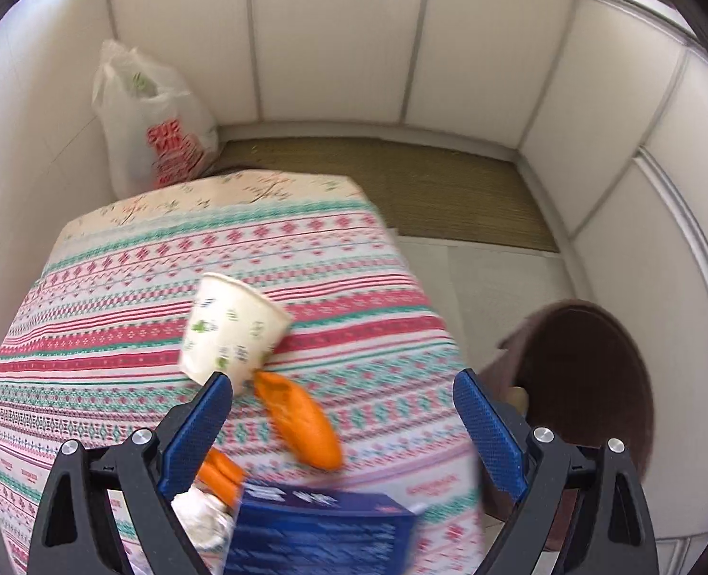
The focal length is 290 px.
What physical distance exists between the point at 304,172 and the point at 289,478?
2.343 ft

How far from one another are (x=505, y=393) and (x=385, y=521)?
5.07 inches

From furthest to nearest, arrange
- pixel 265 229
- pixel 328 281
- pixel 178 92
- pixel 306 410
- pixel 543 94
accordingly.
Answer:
pixel 543 94
pixel 178 92
pixel 265 229
pixel 328 281
pixel 306 410

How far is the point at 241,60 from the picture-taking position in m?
0.54

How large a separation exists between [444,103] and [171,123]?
715 millimetres

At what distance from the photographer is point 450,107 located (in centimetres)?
69.3

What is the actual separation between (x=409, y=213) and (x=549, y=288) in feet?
1.31

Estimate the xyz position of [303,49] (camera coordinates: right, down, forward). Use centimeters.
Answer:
(-11.9, -59.0, 54.2)

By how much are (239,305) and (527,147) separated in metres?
0.95

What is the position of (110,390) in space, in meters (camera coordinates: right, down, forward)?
(-0.224, 0.093, 0.189)

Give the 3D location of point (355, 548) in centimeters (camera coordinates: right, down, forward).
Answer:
(0.3, 14.7, 11.7)

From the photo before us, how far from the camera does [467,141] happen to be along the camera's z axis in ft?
2.64

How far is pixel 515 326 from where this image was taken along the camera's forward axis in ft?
1.84

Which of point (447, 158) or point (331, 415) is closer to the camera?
point (331, 415)

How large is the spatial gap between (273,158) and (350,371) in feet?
2.36

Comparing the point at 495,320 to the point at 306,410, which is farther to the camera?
the point at 495,320

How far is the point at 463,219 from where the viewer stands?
0.69m

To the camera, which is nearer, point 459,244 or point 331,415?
point 331,415

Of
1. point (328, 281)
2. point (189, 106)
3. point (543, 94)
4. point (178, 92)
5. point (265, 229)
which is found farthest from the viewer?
point (543, 94)

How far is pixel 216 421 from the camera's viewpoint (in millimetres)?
90

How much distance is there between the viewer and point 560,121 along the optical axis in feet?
1.82

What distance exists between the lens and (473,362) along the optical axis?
1.696 ft

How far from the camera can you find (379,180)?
2.410 feet
